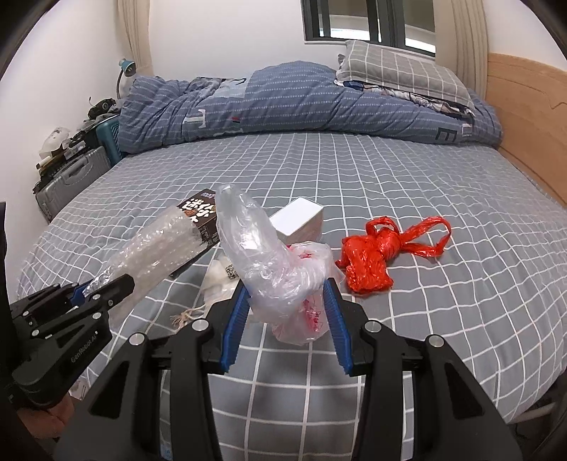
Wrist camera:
> Measure the straight-line distance from pixel 107,284 to pixel 190,339. (Unit: millimetres)
126 millimetres
> Measure the straight-line distance from pixel 112,189 to pixel 390,203. (Unit: millimetres)
855 millimetres
> Measure the straight-line distance from pixel 401,325 to pixel 308,184. (Unit: millimetres)
348 millimetres
